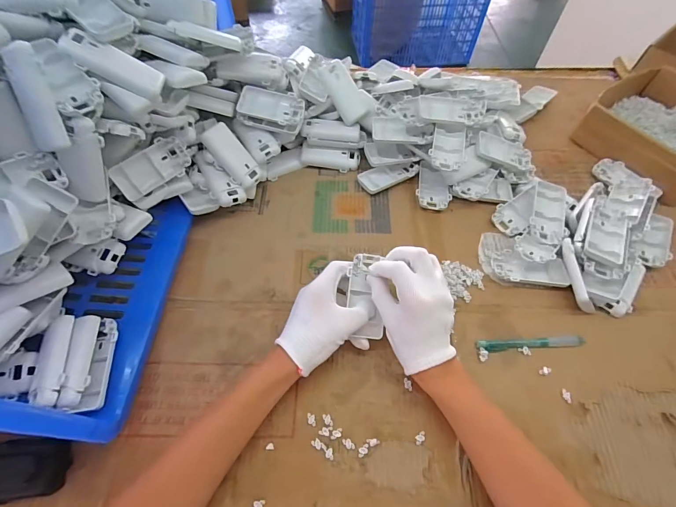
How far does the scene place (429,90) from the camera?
54.6 cm

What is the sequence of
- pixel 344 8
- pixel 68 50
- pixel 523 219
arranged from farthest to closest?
pixel 344 8, pixel 523 219, pixel 68 50

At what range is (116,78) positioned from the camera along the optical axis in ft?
1.225

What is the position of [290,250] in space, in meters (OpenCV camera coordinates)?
(-0.066, -0.004, 0.489)

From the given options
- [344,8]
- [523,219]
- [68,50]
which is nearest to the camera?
[68,50]

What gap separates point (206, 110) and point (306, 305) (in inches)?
13.13

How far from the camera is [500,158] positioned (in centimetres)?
53.1

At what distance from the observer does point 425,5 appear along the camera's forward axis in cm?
157.8

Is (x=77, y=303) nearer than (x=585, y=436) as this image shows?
No

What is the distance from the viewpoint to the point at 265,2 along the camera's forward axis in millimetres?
2200

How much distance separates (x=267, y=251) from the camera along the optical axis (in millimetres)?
486

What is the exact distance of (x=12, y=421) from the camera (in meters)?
0.246

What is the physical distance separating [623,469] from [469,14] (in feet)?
6.176

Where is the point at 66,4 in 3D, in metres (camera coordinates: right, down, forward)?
(-0.274, -0.252, 0.353)

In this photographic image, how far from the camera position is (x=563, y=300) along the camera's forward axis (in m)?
0.451

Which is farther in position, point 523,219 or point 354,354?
point 523,219

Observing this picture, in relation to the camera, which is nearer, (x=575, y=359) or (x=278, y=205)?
(x=575, y=359)

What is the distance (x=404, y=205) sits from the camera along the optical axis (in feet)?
1.734

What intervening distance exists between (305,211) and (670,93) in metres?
0.652

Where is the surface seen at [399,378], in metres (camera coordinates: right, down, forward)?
(0.071, 0.145, 0.404)

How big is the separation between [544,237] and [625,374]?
18.6 centimetres

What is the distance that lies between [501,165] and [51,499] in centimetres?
68.3

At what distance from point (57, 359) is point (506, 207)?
0.583 m
